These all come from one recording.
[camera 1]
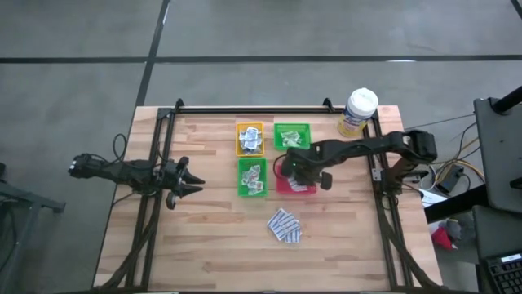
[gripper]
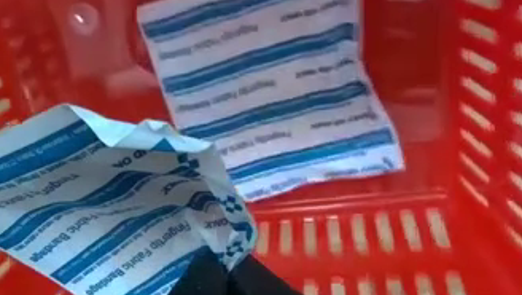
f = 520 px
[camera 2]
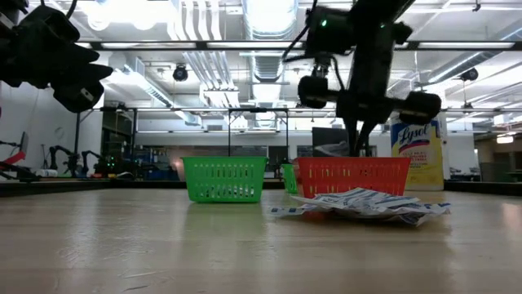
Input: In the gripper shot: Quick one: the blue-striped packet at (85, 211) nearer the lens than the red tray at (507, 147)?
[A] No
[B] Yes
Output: B
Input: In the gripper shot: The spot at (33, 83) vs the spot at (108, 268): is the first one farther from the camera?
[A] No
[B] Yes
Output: B
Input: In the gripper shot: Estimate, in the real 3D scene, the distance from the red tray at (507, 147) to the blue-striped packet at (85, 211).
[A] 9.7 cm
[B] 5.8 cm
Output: A
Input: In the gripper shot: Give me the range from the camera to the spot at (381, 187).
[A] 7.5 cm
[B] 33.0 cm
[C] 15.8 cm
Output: C
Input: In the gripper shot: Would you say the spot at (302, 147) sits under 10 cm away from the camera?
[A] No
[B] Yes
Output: A
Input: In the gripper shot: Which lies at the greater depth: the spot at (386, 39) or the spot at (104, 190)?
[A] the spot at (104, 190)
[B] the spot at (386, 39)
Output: B
